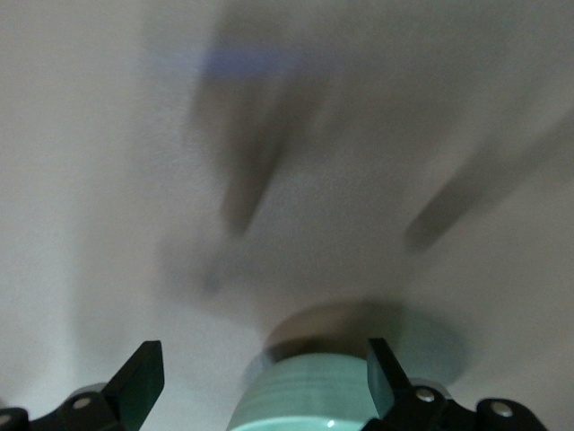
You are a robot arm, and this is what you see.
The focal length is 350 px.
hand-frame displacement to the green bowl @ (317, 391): 2.7 cm to the right; 3.6 cm down; 1.8 cm forward.
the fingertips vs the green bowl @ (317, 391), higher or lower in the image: Higher.
